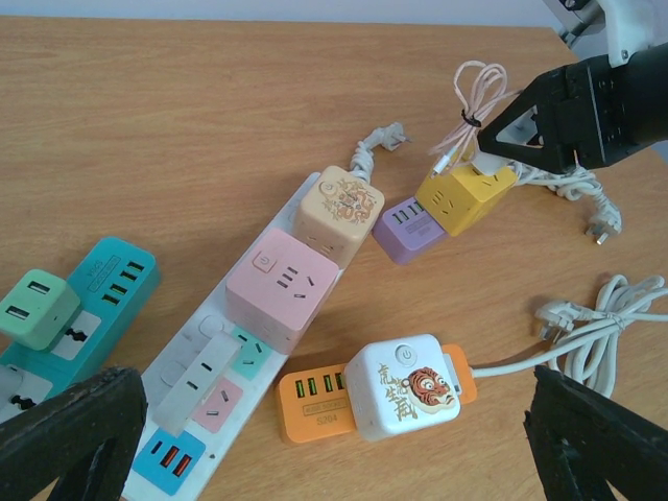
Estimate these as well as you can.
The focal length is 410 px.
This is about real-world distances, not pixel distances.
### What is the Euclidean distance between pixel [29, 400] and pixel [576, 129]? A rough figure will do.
15 inches.

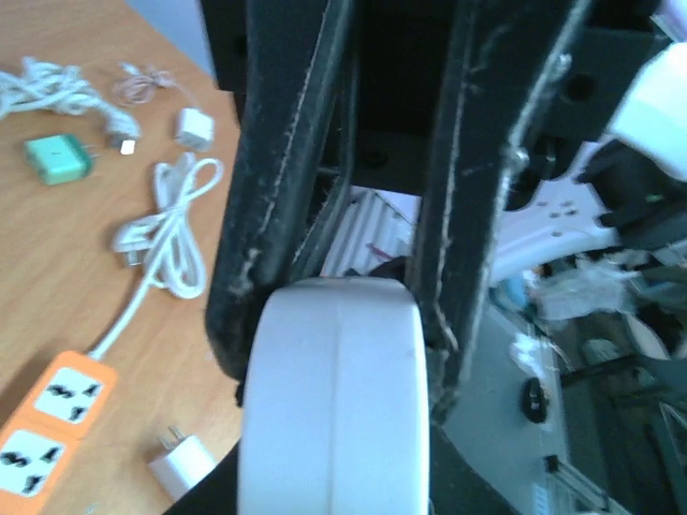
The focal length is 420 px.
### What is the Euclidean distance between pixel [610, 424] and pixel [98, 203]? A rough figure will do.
143 inches.

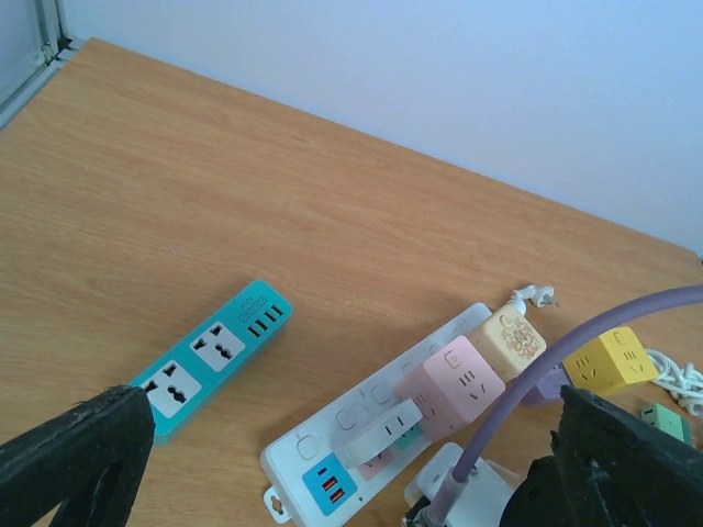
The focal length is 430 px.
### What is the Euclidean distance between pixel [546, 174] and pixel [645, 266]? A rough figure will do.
9 inches.

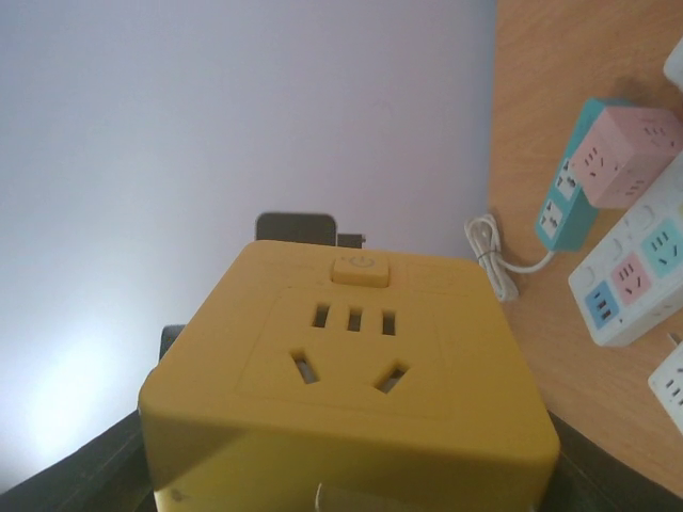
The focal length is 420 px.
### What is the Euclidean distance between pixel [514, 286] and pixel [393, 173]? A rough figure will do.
11 inches.

